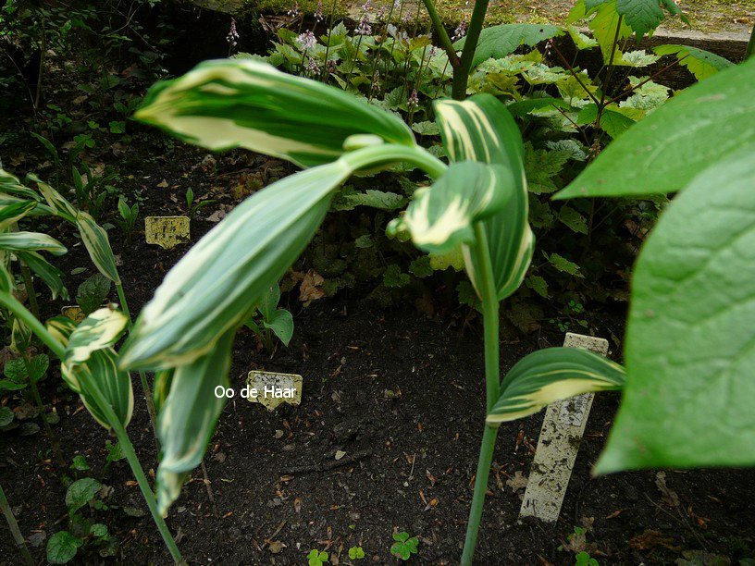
Input: The small green seedling located at [272, 320] and the small stick on soil located at [327, 463]: distance?
[A] 172 mm
[B] 324 mm
Output: A
Input: More than 580 mm between the camera and the small stick on soil located at [327, 463]?
[A] Yes
[B] No
Output: A
Input: I need to know which is nearer the camera, the small green seedling located at [272, 320] or the wooden plank located at [558, 445].
[A] the small green seedling
[B] the wooden plank
Output: B
Input: From this vantage point, how far off is the large green leaf located at [266, 112]?
[A] 354 mm
[B] 561 mm
Output: A
Input: Give me the depth of the yellow plant tag located at [272, 388].
[A] 519 mm
[B] 774 mm
Output: B
Input: Please compare the point at [749, 416] and the point at [523, 430] and say which is nearer to the camera.
[A] the point at [749, 416]
[B] the point at [523, 430]
Output: A
Input: Work out how far the point at [329, 406] is from the camera's viewpoint.
[A] 792 mm
[B] 204 mm
[C] 402 mm
Output: A
